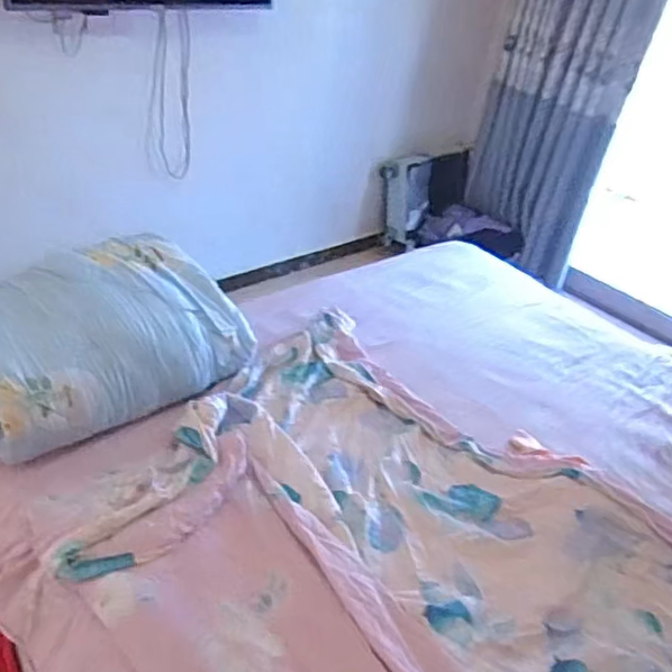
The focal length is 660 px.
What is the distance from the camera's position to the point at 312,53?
2590 mm

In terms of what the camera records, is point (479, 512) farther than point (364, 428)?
No

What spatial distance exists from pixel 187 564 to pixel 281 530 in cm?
18.0

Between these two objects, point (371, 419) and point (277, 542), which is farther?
point (371, 419)

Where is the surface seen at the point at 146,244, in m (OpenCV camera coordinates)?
(-0.453, -0.216, 1.575)

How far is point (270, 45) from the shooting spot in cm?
244.9

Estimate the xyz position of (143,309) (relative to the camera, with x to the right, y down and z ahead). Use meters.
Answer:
(-0.401, -0.054, 1.361)

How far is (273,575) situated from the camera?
44.08 inches

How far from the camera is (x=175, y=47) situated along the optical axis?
2235 mm

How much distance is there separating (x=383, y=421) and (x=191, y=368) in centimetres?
46.2

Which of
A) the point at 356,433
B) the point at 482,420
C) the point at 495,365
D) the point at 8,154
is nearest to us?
the point at 356,433

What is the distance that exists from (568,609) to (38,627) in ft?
3.119

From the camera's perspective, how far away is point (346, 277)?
2.222 meters

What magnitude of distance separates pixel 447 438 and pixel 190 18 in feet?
5.327

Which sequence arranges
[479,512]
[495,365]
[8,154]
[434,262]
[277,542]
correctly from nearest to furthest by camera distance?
[277,542] < [479,512] < [495,365] < [8,154] < [434,262]

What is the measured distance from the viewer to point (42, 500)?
3.801ft

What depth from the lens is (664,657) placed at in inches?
44.35

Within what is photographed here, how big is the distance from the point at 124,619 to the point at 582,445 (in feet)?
3.712

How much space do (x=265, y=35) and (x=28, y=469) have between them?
1788 millimetres

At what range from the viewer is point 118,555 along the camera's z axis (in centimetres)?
108.6

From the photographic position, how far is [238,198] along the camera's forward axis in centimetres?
270.1

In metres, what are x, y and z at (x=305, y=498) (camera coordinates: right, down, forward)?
(-0.060, 0.317, 1.260)

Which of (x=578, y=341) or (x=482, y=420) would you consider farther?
(x=578, y=341)
